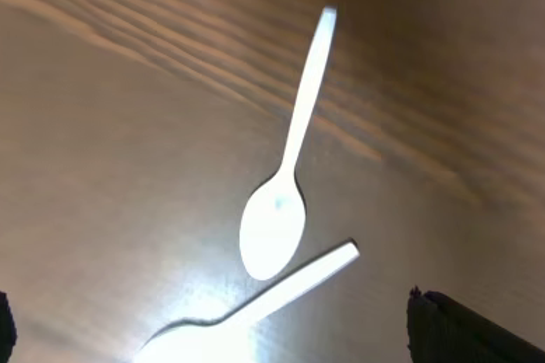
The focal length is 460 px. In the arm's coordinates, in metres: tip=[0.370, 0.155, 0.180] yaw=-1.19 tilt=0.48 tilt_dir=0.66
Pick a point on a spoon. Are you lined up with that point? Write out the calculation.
Spoon: pixel (272, 226)
Going straight down, the gripper lands at: (247, 211)
Gap right in the picture ≈ 0.016 m
Gap up in the picture ≈ -0.009 m
Picture right, in the arm's axes = (cos(yaw), sin(yaw)) = (cos(-1.19), sin(-1.19)) = (0.372, -0.928)
Picture up, in the arm's axes = (-sin(yaw), cos(yaw)) = (0.928, 0.372)
Move = gap right × picture right + gap up × picture up = 0.016 × (0.372, -0.928) + (-0.009) × (0.928, 0.372) = (-0.002, -0.018) m
New position = tip + move = (0.370, 0.155) + (-0.002, -0.018) = (0.368, 0.137) m
Length of the move = √((-0.002)² + (-0.018)²) = 0.018 m
Lined up (within 0.02 m)? 0.018 < 0.02, so yes
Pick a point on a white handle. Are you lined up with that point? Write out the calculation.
White handle: pixel (318, 53)
Going straight down, the gripper lands at: (247, 211)
Gap right in the picture ≈ 0.043 m
Gap up in the picture ≈ 0.097 m
Picture right, in the arm's axes = (cos(yaw), sin(yaw)) = (cos(-1.19), sin(-1.19)) = (0.372, -0.928)
Picture up, in the arm's axes = (-sin(yaw), cos(yaw)) = (0.928, 0.372)
Move = gap right × picture right + gap up × picture up = 0.043 × (0.372, -0.928) + 0.097 × (0.928, 0.372) = (0.106, -0.004) m
New position = tip + move = (0.370, 0.155) + (0.106, -0.004) = (0.476, 0.151) m
Length of the move = √(0.106² + (-0.004)²) = 0.106 m
Lined up (within 0.02 m)? 0.106 ≥ 0.02, so no
